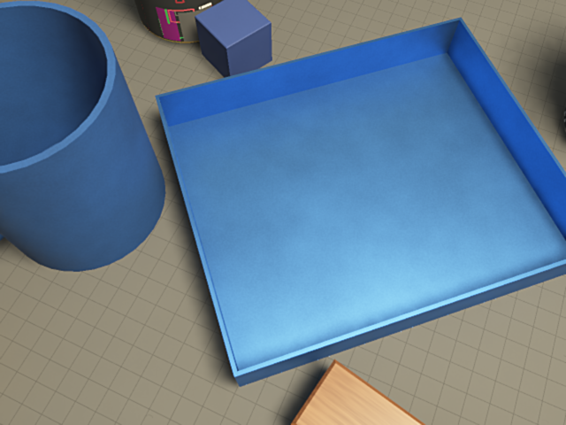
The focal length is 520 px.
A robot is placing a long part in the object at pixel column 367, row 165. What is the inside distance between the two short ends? 18.0 cm
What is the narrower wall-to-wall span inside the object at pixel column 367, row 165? 15.0 cm
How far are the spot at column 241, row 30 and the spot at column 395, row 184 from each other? 12.3 cm
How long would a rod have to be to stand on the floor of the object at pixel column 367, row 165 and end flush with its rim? 2.7 cm
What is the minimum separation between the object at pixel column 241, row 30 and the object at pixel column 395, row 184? 1.7 cm
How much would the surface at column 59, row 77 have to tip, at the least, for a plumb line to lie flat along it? 0°
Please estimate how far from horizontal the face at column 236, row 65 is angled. 90°
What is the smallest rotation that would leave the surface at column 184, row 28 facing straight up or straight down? 90°
